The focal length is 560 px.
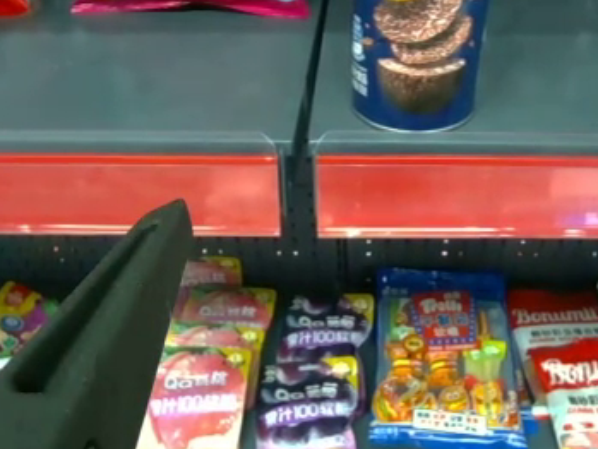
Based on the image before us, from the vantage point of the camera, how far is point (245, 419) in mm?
599

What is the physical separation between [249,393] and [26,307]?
0.331 metres

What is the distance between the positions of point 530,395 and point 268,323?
0.314 m

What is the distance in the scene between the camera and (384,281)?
693 millimetres

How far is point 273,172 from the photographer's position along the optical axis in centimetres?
26.5

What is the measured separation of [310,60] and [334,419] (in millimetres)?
383

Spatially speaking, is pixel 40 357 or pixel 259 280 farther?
pixel 259 280

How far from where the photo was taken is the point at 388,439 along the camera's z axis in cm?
55.4

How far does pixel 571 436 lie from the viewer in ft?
1.766

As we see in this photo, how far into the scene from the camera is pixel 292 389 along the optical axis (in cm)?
61.6

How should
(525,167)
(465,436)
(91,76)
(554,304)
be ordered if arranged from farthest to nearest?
1. (554,304)
2. (465,436)
3. (91,76)
4. (525,167)

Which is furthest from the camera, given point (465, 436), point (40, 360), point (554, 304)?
point (554, 304)

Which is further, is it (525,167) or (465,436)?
(465,436)

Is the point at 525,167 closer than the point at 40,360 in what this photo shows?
No

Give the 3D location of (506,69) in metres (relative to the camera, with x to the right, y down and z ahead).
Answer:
(0.123, -0.092, 0.321)

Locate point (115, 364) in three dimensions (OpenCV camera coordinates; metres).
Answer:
(-0.029, 0.022, 0.092)

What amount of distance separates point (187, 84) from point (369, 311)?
42.4 cm

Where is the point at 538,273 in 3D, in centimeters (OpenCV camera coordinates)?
(31.3, 6.4, 69.2)

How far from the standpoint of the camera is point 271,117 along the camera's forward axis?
0.291 metres

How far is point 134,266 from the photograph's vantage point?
10.8 cm

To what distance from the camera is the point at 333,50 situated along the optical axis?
1.153 ft

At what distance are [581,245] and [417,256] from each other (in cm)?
21.0

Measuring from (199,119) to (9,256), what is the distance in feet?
1.989
